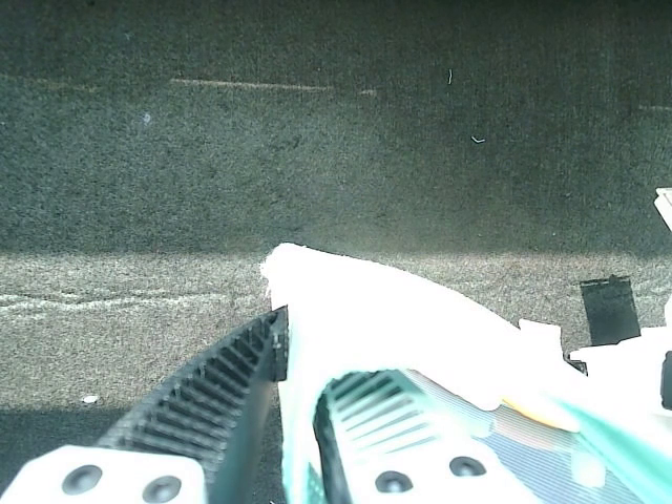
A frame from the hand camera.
Of the point at (x=294, y=97) and the point at (x=624, y=328), the camera is farther from the point at (x=624, y=328).
The depth of the point at (x=165, y=301) is 223mm.
The point at (x=588, y=280) lies at roughly 237mm from the camera.
The point at (x=165, y=301) and the point at (x=588, y=280) are 206mm apart.
Seen from the camera, the point at (x=319, y=95) lies at a depth of 204mm.
The camera is separated from the point at (x=604, y=128) by 219mm.
The estimated depth of the point at (x=645, y=24) from the camera is 209mm.
From the point at (x=624, y=328) to the point at (x=294, y=97) it is 201mm.
